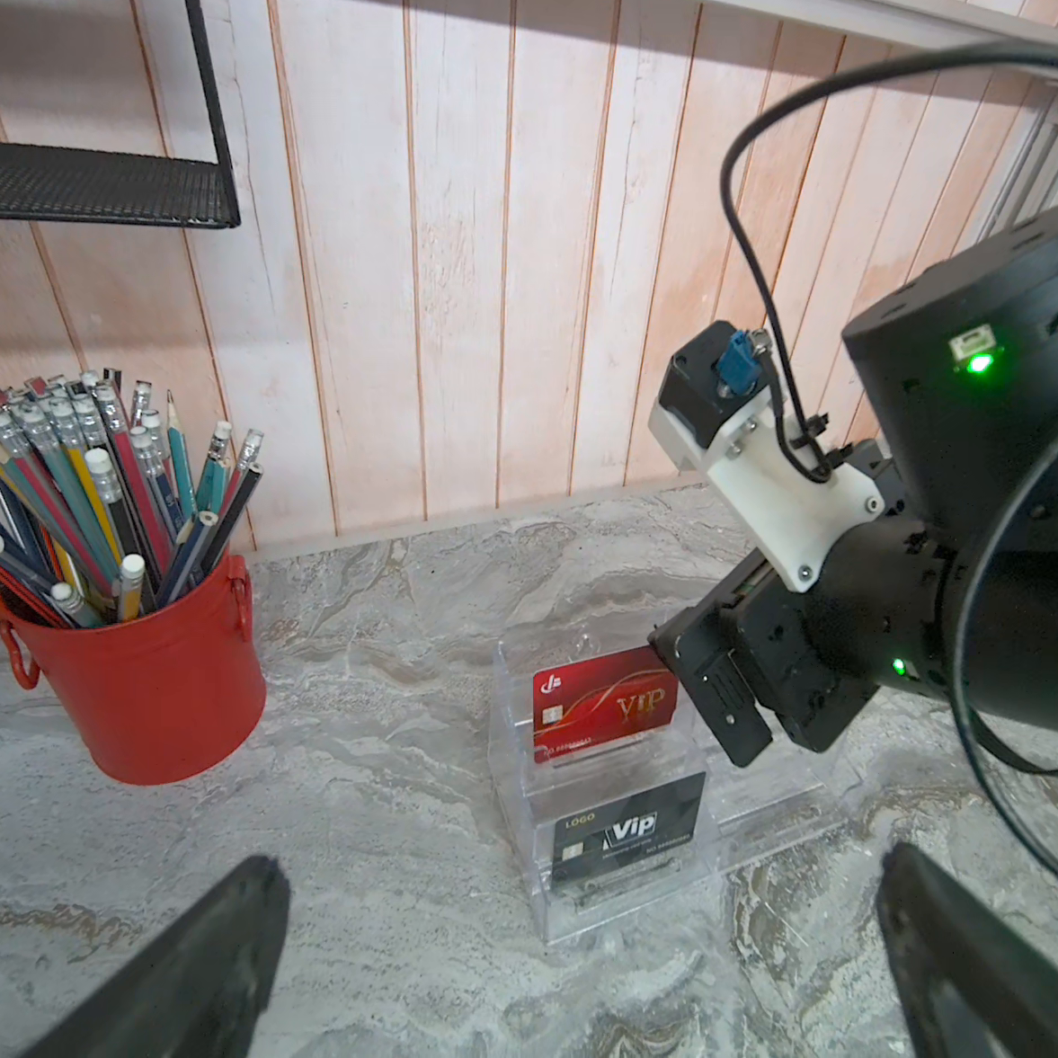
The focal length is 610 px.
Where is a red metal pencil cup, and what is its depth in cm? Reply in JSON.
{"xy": [160, 685], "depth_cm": 28.9}
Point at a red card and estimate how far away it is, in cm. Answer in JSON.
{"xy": [609, 696], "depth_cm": 31.5}
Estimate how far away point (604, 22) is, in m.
0.402
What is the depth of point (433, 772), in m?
0.351
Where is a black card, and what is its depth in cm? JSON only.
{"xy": [645, 823], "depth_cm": 31.4}
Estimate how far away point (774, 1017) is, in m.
0.284
